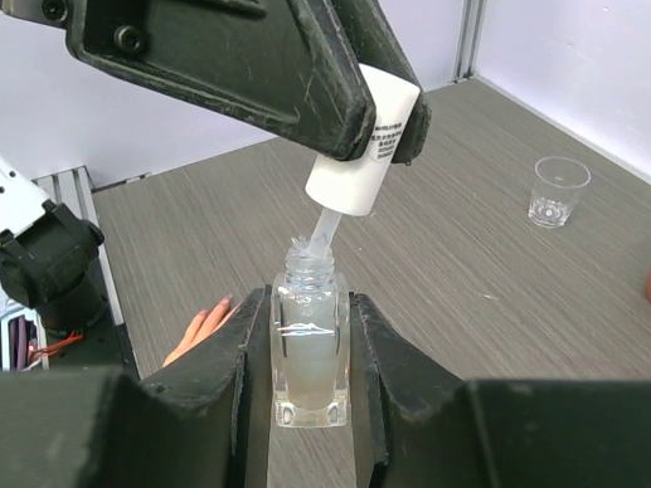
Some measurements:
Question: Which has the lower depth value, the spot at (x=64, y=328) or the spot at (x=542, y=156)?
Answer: the spot at (x=64, y=328)

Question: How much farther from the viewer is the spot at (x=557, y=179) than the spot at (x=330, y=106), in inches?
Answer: 20.1 inches

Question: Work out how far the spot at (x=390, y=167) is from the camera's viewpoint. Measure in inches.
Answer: 28.7 inches

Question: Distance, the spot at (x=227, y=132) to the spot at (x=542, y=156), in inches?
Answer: 19.8 inches

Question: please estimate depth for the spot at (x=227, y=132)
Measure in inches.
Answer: 32.8 inches

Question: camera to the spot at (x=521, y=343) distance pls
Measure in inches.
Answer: 19.8 inches

